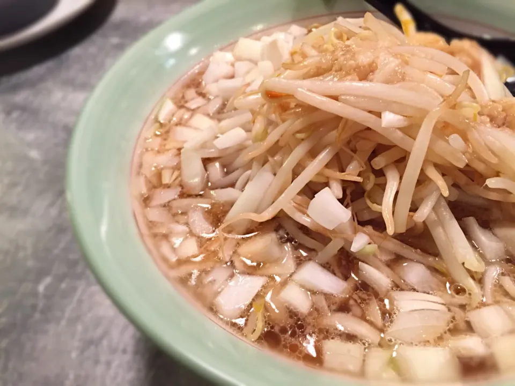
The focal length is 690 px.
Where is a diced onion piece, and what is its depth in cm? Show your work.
Position in the image: (427, 364)
Endpoints: (395, 358), (459, 369)
Size in pixels = √((459 − 395)² + (369 − 358)²) = 65 px
True size ≈ 1.5 cm
Depth = focal length × true size / size in pixels = 690 × 1.5 / 65 = 15.9 cm
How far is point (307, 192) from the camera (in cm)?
19.4
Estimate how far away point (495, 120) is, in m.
0.184
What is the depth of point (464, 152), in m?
0.178
